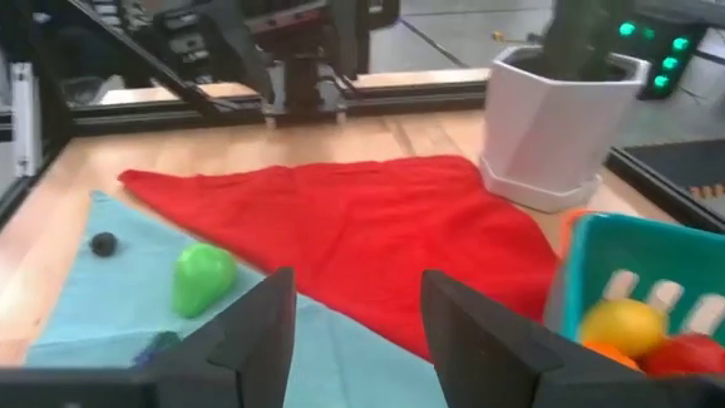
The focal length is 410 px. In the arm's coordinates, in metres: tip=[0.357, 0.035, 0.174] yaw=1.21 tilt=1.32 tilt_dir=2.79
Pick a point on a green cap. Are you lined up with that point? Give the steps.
Green cap: pixel (205, 270)
Spot straight below the gripper: below the picture
Gap right in the picture ≈ -0.112 m
Gap up in the picture ≈ 0.168 m
Picture right, in the arm's axes = (cos(yaw), sin(yaw)) = (cos(1.21), sin(1.21)) = (0.353, 0.936)
Picture up, in the arm's axes = (-sin(yaw), cos(yaw)) = (-0.936, 0.353)
Move = gap right · picture right + gap up · picture up = -0.112 · (0.353, 0.936) + 0.168 · (-0.936, 0.353) = (-0.197, -0.046) m
New position = tip + move = (0.357, 0.035) + (-0.197, -0.046) = (0.160, -0.011) m
Length of the move = √((-0.197)² + (-0.046)²) = 0.202 m
Lined up (within 0.02 m)? 0.202 ≥ 0.02, so no
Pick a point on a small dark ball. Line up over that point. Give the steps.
Small dark ball: pixel (104, 240)
Spot straight below the gripper: below the picture
Gap right in the picture ≈ -0.227 m
Gap up in the picture ≈ 0.232 m
Picture right, in the arm's axes = (cos(yaw), sin(yaw)) = (cos(1.21), sin(1.21)) = (0.353, 0.936)
Picture up, in the arm's axes = (-sin(yaw), cos(yaw)) = (-0.936, 0.353)
Move = gap right · picture right + gap up · picture up = -0.227 · (0.353, 0.936) + 0.232 · (-0.936, 0.353) = (-0.297, -0.131) m
New position = tip + move = (0.357, 0.035) + (-0.297, -0.131) = (0.060, -0.096) m
Length of the move = √((-0.297)² + (-0.131)²) = 0.325 m
Lined up already (within 0.02 m)? 0.325 ≥ 0.02, so no
